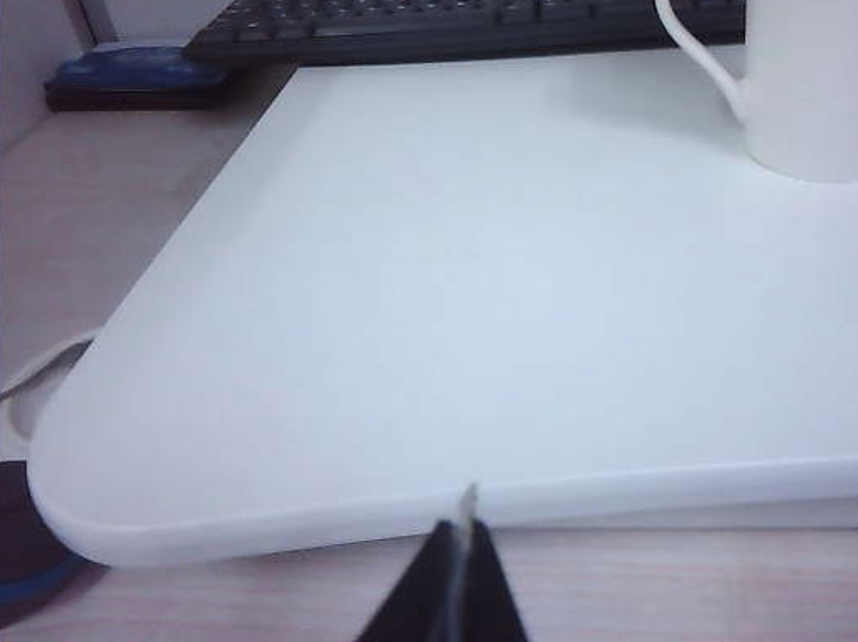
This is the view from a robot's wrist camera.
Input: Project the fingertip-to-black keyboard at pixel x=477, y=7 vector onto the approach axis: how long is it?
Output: 17 in
